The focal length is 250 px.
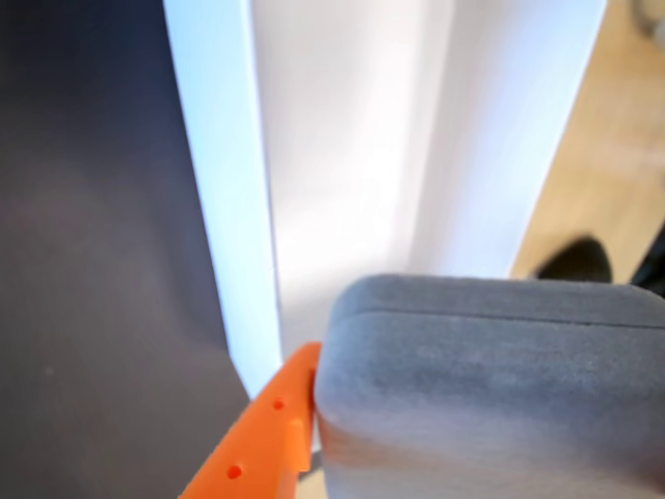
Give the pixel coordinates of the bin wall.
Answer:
(223, 208)

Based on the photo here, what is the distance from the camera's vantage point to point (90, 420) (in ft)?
0.86

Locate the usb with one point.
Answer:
(489,384)

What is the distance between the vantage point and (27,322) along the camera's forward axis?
0.662ft

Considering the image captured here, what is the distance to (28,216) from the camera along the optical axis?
0.579ft

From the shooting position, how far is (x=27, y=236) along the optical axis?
0.18m
